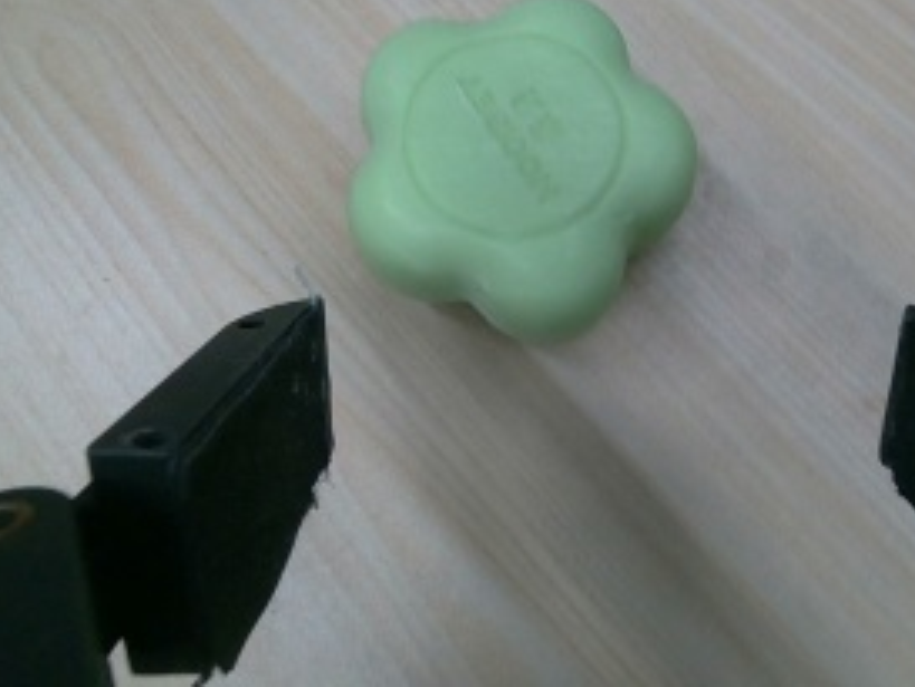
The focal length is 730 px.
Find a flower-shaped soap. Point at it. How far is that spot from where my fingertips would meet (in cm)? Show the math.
Where the fingertips would meet: pixel (592, 326), depth ≈ 11.2 cm
Flower-shaped soap: pixel (524, 175), depth ≈ 12.6 cm
Forward = object depth − fingertip depth = 12.6 − 11.2 = 1.4 cm
Right of the fingertips ≈ -1.1 cm
Down from the fingertips ≈ -2.5 cm
Straight-line distance = √(forward² + right² + down²) = √(1.4² + (-1.1)² + (-2.5)²) = 3.1 cm
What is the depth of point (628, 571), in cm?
14.5
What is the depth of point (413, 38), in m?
0.134
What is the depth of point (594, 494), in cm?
14.8
